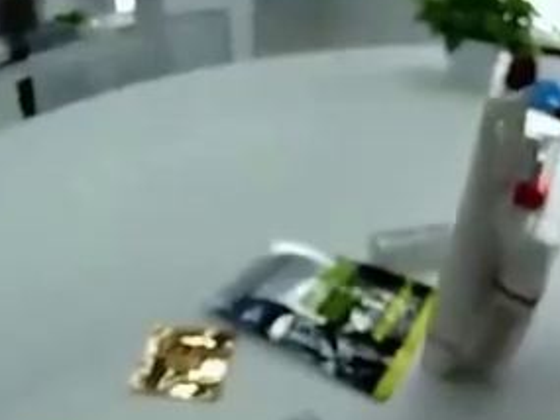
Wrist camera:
[request] The spot at pixel [405, 61] — depth?
[reply] 125.8 cm
[request] Let me know the depth of the spot at pixel [105, 101].
[reply] 95.7 cm
[request] How much farther from the camera is the spot at pixel [403, 2] than the spot at pixel [478, 279]?
[reply] 225.2 cm
[request] Which one's nearer, the spot at pixel [14, 167] or the spot at pixel [57, 348]?
[reply] the spot at pixel [57, 348]
